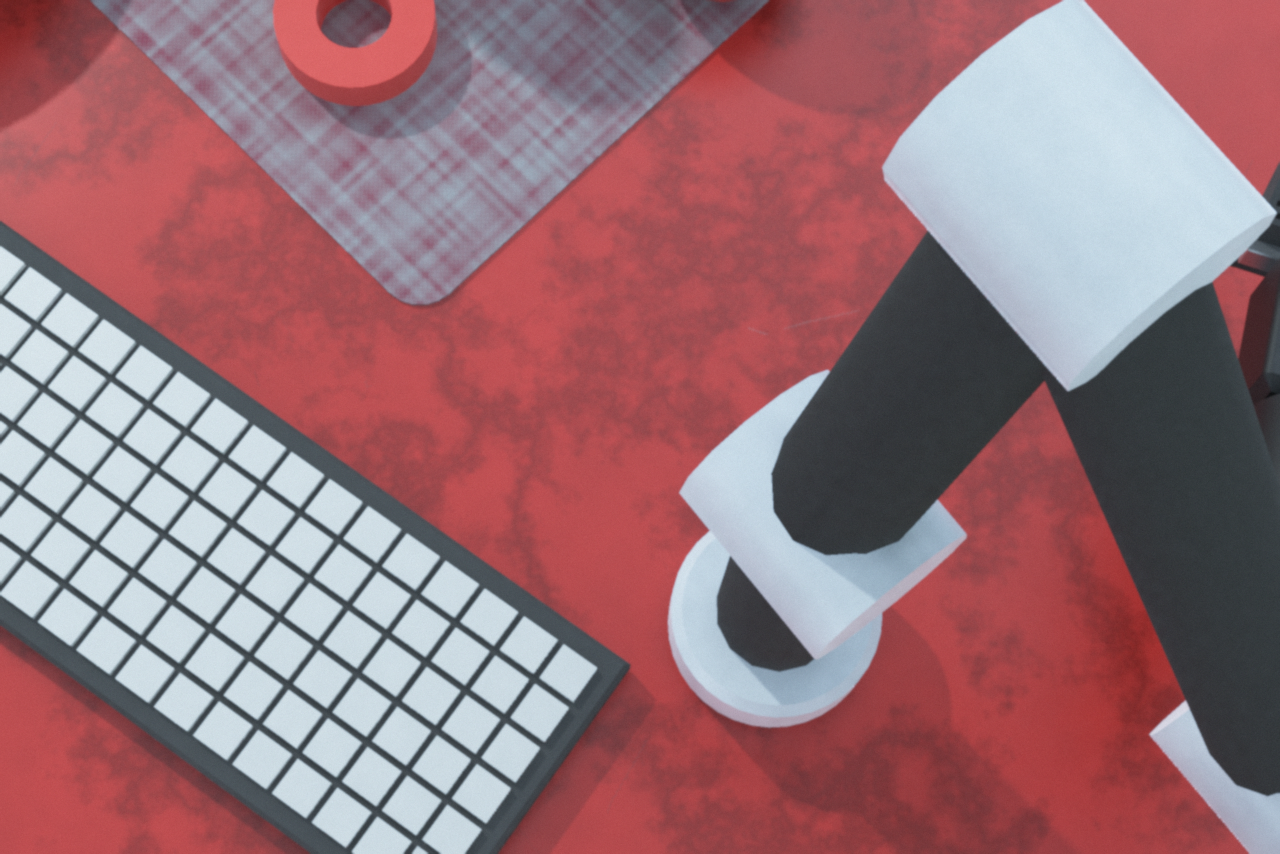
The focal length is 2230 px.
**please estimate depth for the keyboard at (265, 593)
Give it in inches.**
Approximately 34.3 inches.

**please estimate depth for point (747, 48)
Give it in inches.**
Approximately 37.7 inches.

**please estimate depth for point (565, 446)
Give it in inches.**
Approximately 35.8 inches.

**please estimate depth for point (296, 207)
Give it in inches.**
Approximately 36.7 inches.

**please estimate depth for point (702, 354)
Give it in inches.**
Approximately 36.2 inches.

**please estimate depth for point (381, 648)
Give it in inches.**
Approximately 34.1 inches.

